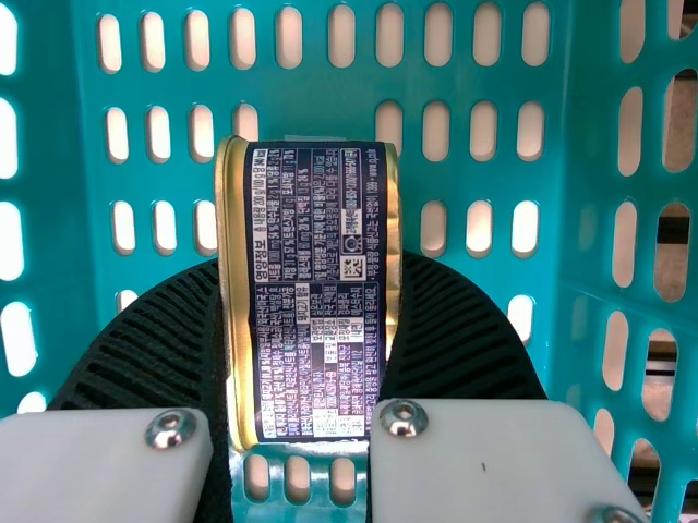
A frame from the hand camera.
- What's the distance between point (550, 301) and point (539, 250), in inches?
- 0.9 in
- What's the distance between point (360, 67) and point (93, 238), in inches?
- 5.1 in
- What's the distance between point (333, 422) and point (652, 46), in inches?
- 5.7 in
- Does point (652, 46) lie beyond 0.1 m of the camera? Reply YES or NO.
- YES
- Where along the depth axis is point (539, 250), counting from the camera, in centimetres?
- 17.1 cm
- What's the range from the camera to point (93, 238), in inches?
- 7.0 in
